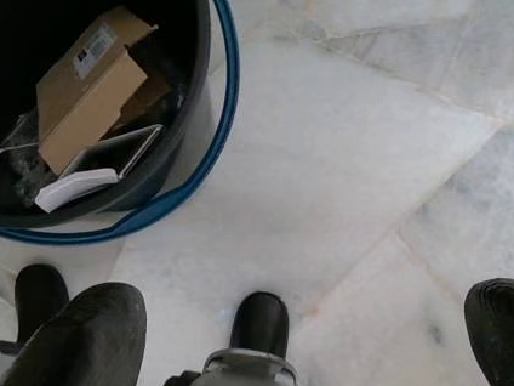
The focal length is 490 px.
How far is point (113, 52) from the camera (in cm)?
41.3
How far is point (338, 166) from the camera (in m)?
0.637
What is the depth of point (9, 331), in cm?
67.5
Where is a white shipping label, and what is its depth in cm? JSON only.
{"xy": [91, 52], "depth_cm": 45.7}
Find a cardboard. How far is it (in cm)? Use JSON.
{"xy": [83, 94], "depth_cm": 40.3}
